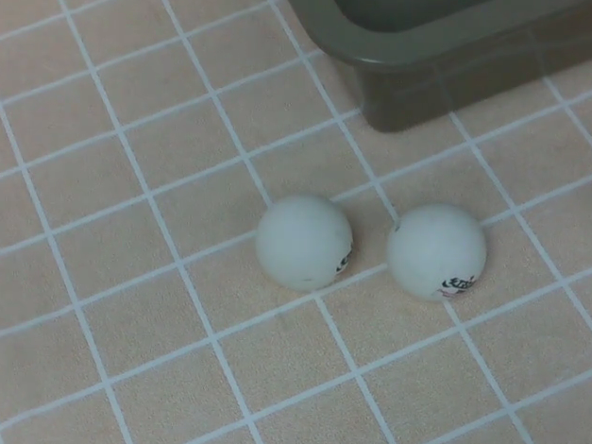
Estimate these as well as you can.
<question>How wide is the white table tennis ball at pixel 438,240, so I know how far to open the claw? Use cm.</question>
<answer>Probably around 4 cm.</answer>
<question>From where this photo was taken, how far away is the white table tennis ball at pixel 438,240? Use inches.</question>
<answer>Looks like 13 in.</answer>
